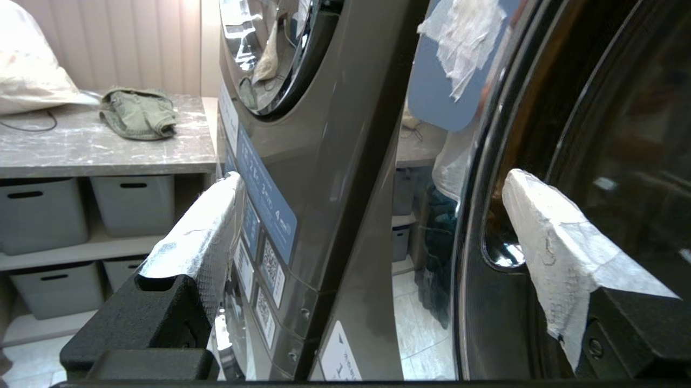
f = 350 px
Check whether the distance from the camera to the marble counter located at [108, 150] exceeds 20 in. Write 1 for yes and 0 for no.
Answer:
1
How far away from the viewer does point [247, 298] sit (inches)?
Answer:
30.0
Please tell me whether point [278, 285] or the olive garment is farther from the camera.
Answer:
olive garment
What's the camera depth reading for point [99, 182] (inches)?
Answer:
45.6
